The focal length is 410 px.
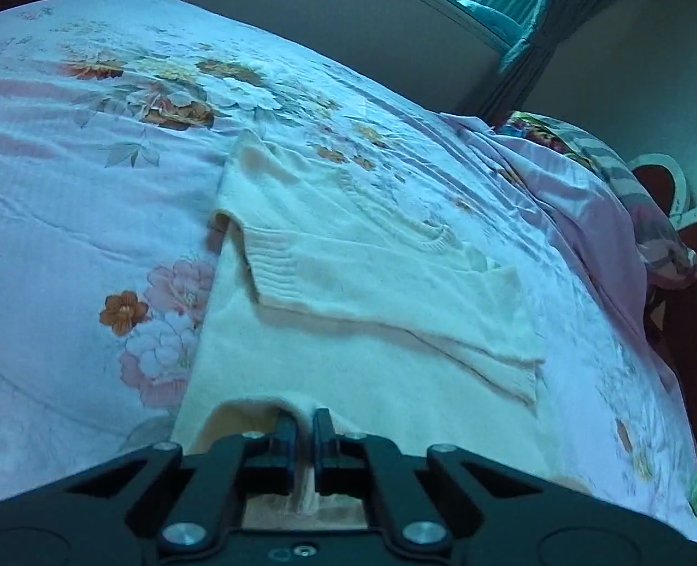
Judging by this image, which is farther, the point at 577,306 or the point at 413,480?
the point at 577,306

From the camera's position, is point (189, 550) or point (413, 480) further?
point (413, 480)

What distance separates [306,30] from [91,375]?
6.191ft

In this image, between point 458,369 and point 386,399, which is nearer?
point 386,399

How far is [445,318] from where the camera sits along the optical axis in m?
0.387

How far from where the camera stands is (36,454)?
135 millimetres

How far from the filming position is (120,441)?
0.165 meters

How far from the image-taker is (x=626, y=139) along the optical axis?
58.69 inches

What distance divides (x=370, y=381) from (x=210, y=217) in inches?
7.47

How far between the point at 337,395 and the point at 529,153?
102.7 cm

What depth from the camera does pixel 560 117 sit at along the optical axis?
6.154 feet

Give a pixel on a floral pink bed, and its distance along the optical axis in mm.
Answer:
(16,235), 208 mm

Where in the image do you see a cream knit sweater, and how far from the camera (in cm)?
(371,289), 34.6 cm

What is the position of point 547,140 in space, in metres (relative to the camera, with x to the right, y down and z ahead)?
(0.599, -0.434, 1.063)

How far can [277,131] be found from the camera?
1.631 ft

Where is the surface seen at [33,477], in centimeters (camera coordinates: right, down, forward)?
(-14.1, 8.6, 12.6)

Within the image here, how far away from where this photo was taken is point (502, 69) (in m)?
1.724

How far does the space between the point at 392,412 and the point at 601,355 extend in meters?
0.566

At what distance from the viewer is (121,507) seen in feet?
0.182
